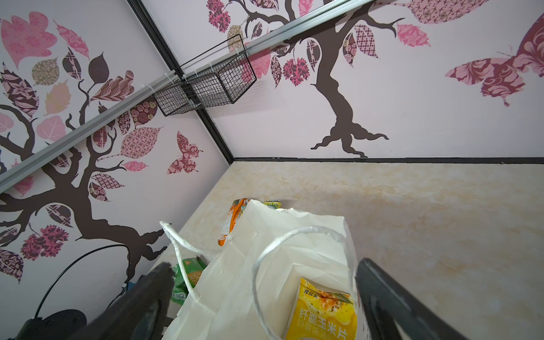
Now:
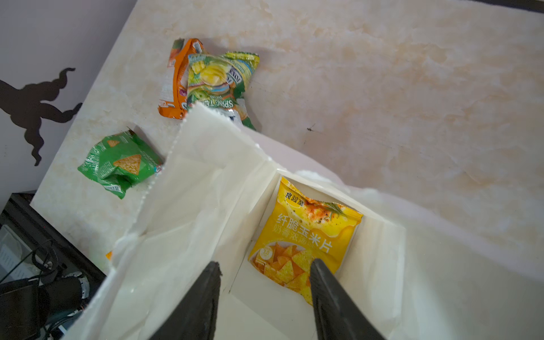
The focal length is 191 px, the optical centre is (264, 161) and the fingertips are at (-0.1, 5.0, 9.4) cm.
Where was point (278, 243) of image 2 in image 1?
[303, 339]
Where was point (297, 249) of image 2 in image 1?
out of view
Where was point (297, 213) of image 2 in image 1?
[314, 305]
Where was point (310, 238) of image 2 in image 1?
[328, 329]
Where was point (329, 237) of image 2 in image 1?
[343, 325]
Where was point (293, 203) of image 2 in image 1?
[310, 296]
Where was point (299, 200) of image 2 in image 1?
[314, 294]
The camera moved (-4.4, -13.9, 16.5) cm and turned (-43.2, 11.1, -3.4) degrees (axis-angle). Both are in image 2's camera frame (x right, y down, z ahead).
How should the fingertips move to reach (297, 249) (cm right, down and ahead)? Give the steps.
Same point in image 1: out of view, so can't triangulate
Estimated depth ≈ 30.3 cm
Right of the camera ≈ 5.3 cm
Down from the camera ≈ 13.1 cm
Offset = (right, down, depth) − fingertips = (5.3, 13.1, 30.3) − (-0.1, 5.0, 9.4) = (5.4, 8.1, 20.9) cm
Between the fingers? no
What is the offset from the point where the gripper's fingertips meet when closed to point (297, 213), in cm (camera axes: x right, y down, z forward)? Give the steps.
Same point in image 1: (314, 305)
Lens distortion: small, but non-square pixels can throw off triangulation
Estimated depth ≈ 29.6 cm
Right of the camera ≈ 5.2 cm
Down from the camera ≈ 7.6 cm
Offset = (right, down, depth) − fingertips = (5.2, 7.6, 29.6) − (-0.1, 5.0, 9.4) = (5.3, 2.6, 20.2) cm
Between the fingers? no
